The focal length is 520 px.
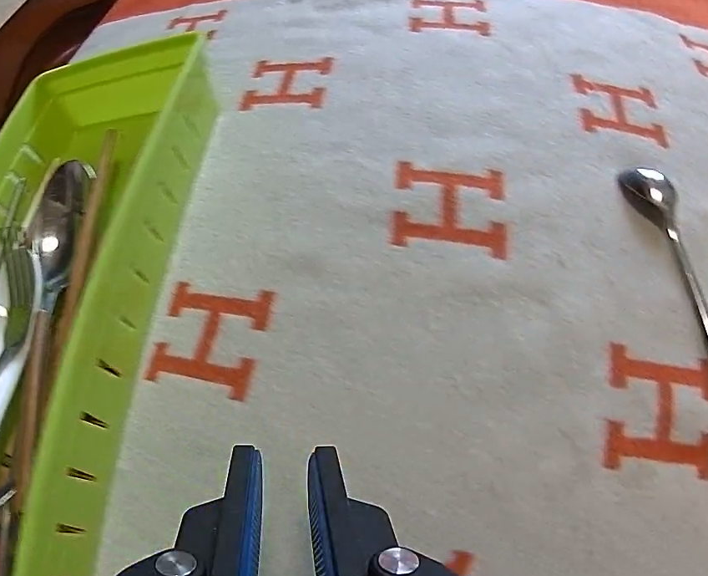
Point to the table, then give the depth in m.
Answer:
[392, 351], 0.184 m

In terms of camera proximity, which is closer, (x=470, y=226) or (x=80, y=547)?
(x=80, y=547)

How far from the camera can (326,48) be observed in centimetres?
27.8

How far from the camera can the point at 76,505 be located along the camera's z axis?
147 millimetres

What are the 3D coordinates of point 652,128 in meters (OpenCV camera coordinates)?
(0.152, -0.082, 0.218)

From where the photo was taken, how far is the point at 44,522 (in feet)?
0.42

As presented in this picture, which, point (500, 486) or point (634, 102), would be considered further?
point (634, 102)

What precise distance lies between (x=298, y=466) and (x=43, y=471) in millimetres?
86

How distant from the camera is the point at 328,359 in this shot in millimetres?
186

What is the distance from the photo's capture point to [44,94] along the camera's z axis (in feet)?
0.84

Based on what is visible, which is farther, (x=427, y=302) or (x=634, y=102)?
(x=634, y=102)

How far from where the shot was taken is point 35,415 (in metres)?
0.17

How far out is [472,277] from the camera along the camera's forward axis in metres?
0.19

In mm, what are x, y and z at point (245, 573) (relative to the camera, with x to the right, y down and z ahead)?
(-17, 47, 73)

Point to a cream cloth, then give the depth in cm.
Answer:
(509, 117), 23.1 cm

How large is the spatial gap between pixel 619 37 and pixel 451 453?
26.3 centimetres

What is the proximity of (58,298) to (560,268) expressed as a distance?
0.700 ft

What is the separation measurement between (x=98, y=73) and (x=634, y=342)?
0.978 ft

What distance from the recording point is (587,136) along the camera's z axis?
0.22m
